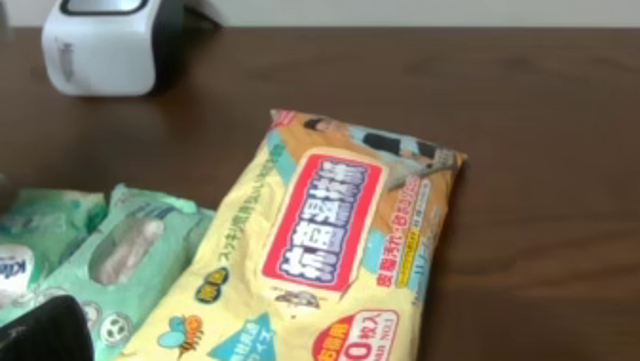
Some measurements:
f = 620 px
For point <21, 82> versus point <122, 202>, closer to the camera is point <122, 202>.
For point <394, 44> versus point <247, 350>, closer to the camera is point <247, 350>.
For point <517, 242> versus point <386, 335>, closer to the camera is point <386, 335>.
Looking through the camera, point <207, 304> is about 28 centimeters away.
